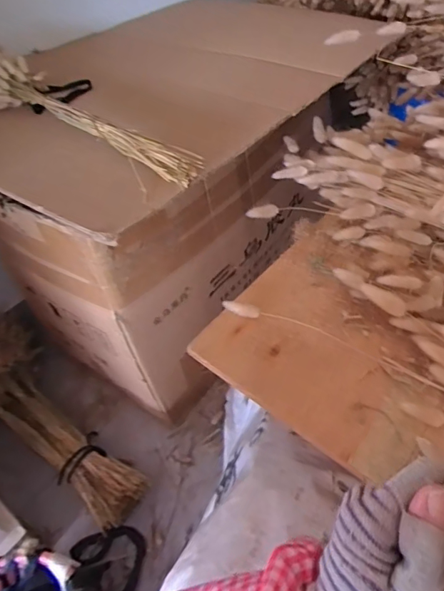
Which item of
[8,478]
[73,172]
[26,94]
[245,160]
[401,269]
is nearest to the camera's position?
[401,269]

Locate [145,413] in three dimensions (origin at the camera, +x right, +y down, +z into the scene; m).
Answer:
(-0.164, 0.254, 1.176)

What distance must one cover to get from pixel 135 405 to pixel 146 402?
0.427 feet

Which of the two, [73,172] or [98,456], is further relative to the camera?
[98,456]

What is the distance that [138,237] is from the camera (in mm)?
784

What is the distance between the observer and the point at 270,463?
1.805ft

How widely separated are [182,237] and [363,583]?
26.52 inches

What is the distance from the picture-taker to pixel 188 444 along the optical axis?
1.13m

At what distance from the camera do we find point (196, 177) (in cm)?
57.9

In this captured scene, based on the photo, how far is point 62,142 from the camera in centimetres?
76.1

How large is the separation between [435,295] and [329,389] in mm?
143

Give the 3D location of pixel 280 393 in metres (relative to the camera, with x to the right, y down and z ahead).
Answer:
(0.062, 0.094, 0.488)

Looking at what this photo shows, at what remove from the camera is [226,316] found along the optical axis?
1.817ft

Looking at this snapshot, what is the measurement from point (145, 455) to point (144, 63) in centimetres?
88.2

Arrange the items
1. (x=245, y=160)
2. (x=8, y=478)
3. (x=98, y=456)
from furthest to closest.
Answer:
(x=8, y=478) → (x=98, y=456) → (x=245, y=160)

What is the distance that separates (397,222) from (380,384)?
0.658 feet

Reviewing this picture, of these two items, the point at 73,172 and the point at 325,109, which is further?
the point at 325,109

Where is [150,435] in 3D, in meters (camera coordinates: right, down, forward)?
(-0.148, 0.301, 1.169)

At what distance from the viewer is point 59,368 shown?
1.37 metres

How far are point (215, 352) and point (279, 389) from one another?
81 mm

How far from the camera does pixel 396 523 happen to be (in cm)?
24.6

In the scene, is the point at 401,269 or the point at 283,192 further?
the point at 283,192

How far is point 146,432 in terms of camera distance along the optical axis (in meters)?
1.17
